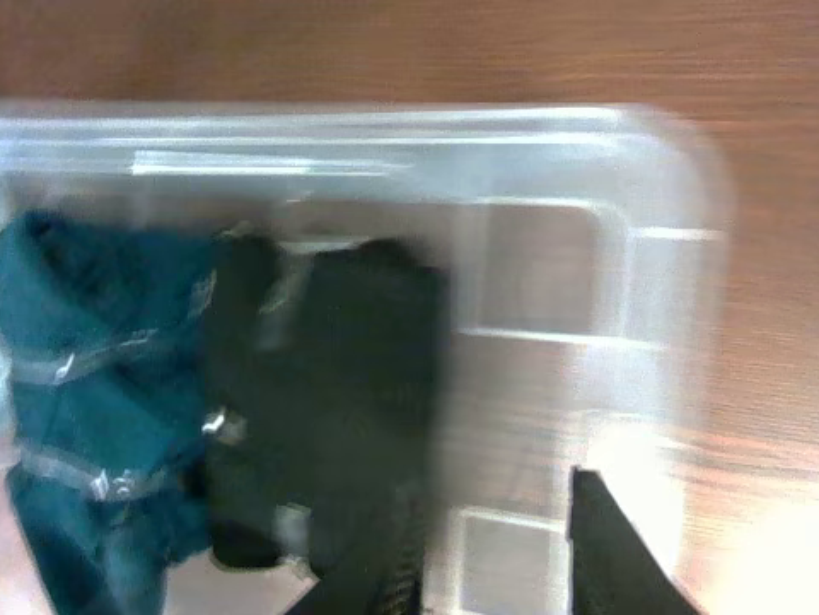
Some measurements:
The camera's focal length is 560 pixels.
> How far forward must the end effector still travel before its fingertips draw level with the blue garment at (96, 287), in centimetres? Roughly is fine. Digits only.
18
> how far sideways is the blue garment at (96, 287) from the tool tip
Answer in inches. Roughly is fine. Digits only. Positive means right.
-7
